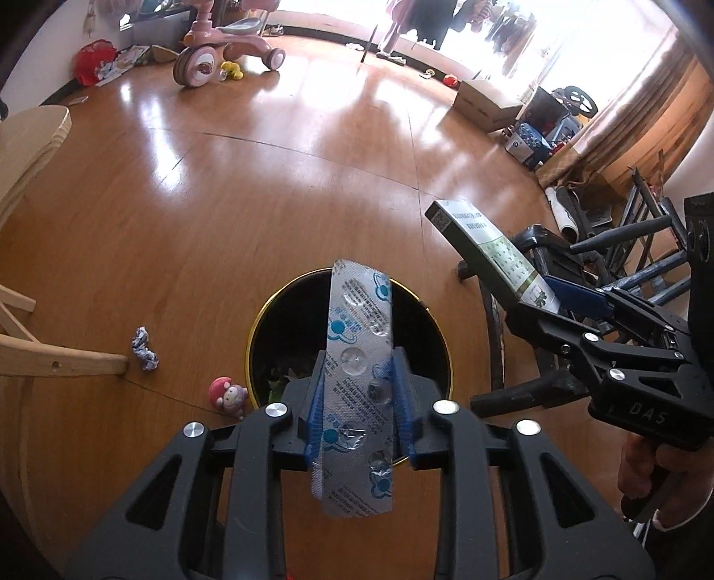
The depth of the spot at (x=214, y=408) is 41 centimeters.
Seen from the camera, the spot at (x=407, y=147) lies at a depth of 108 centimeters.
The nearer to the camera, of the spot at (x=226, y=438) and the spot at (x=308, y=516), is the spot at (x=226, y=438).
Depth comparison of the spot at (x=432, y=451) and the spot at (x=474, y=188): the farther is the spot at (x=474, y=188).
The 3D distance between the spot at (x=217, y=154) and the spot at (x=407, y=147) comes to 79 centimeters.
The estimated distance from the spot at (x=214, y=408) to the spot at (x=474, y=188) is 124 centimeters.
